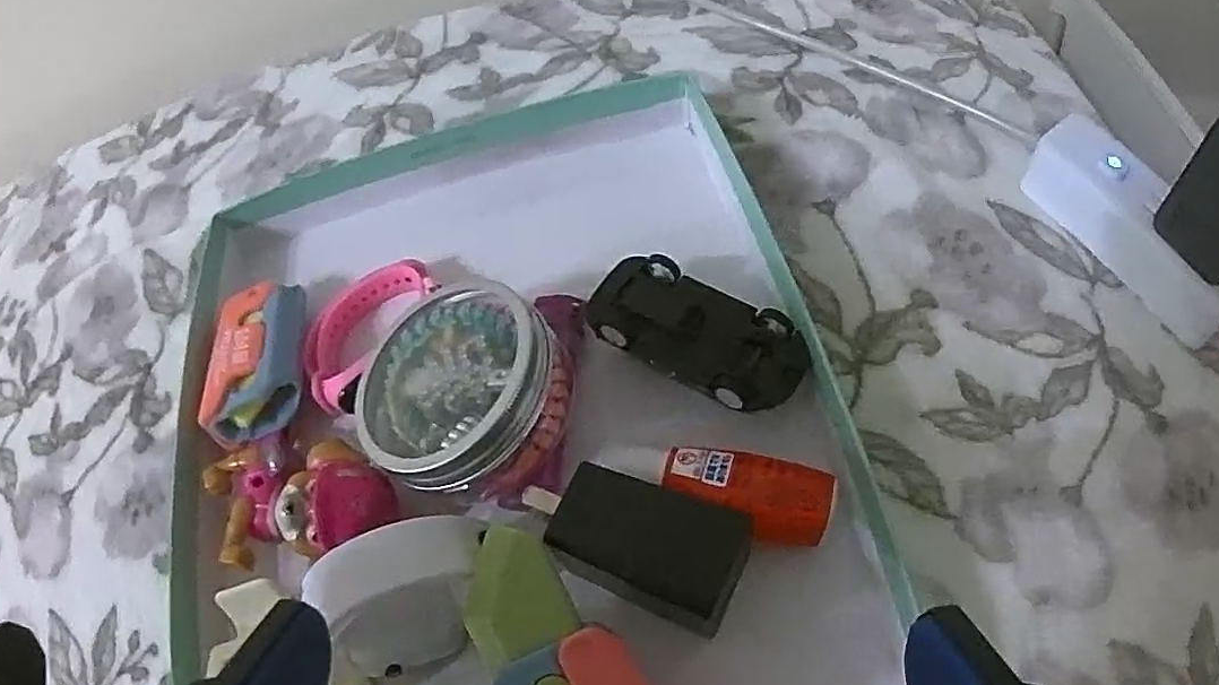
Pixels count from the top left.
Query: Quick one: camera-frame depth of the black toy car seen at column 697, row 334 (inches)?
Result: 8.9 inches
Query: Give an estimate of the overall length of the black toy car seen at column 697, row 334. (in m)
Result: 0.074 meters
